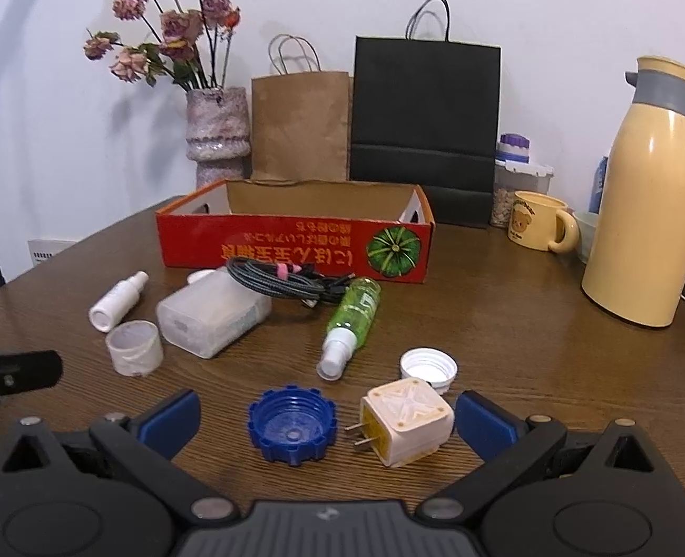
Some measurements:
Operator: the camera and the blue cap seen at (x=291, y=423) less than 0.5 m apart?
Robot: yes
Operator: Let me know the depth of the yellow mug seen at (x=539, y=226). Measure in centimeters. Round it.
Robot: approximately 56 cm
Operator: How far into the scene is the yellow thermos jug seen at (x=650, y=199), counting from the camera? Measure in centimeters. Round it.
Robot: approximately 32 cm
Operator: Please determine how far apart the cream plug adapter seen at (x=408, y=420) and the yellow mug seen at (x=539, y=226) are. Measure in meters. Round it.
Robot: approximately 0.48 m
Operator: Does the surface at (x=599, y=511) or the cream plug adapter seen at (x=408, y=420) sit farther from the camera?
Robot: the cream plug adapter seen at (x=408, y=420)
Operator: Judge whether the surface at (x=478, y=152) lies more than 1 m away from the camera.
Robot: no
